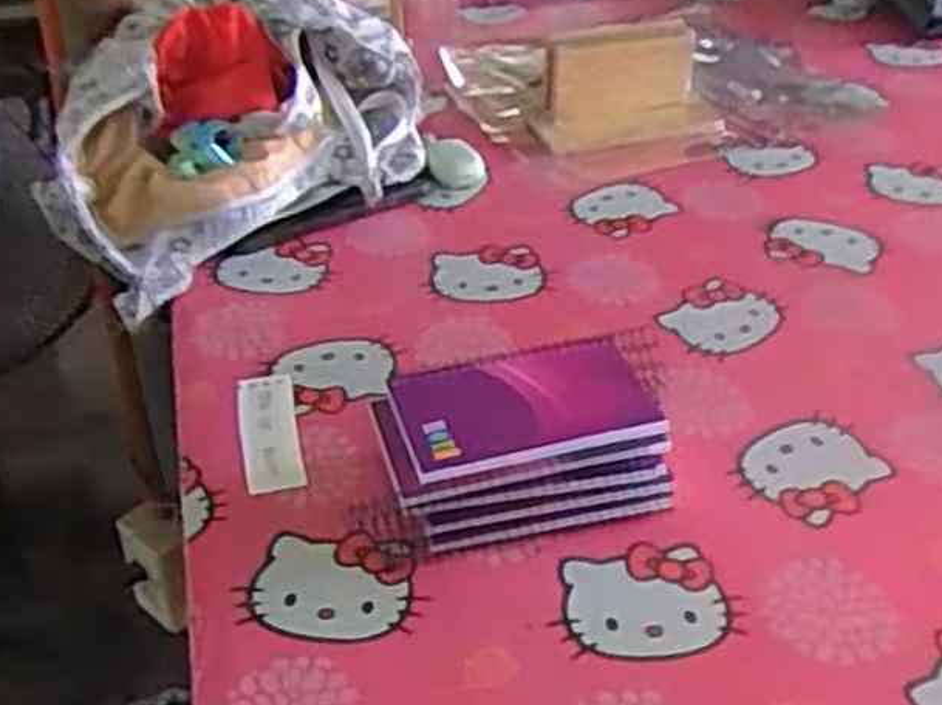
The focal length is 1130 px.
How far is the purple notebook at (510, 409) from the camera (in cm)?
59.2
